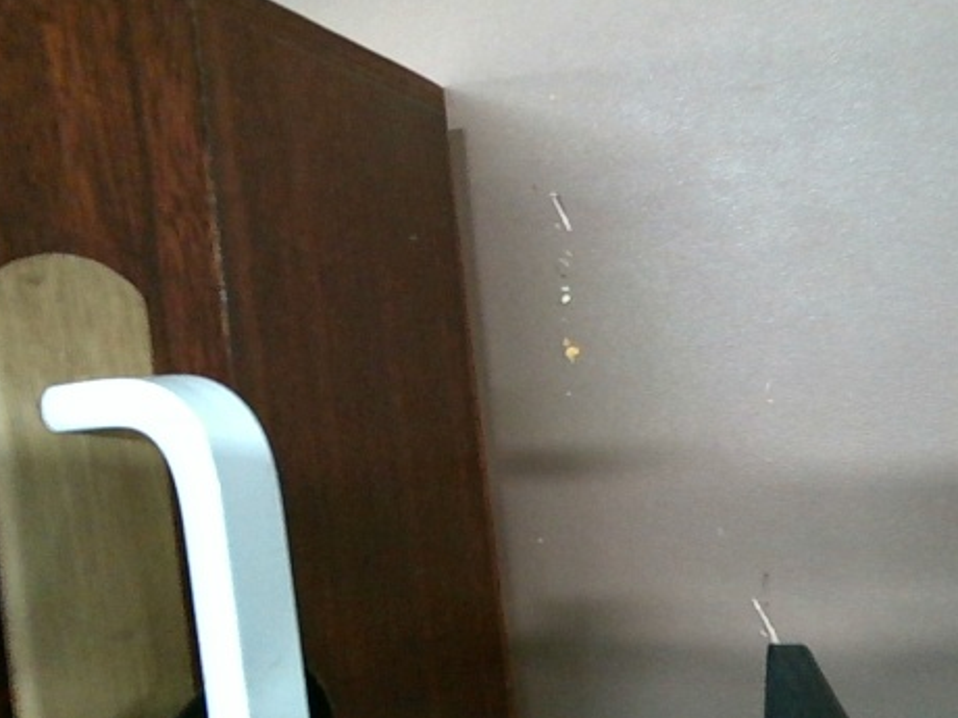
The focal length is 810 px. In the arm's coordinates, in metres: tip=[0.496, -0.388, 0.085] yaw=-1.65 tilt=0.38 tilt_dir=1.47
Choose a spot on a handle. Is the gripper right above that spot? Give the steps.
Handle: at (211, 442)
Where the gripper would land: (663, 530)
Error right in the image ~ -0.022 m
Error up in the image ~ 0.054 m
Image right, in the arm's axes = (cos(yaw), sin(yaw)) = (cos(-1.65), sin(-1.65)) = (-0.079, -0.997)
Image up, in the arm's axes = (-sin(yaw), cos(yaw)) = (0.997, -0.079)
Move = error right * image right + error up * image up = -0.022 * (-0.079, -0.997) + 0.054 * (0.997, -0.079) = (0.056, 0.018) m
Target = tip + move = (0.496, -0.388) + (0.056, 0.018) = (0.552, -0.370) m
Length of the move = sqrt(0.056**2 + 0.018**2) = 0.059 m
Lined up (within 0.02 m)? 0.059 >= 0.02, so no
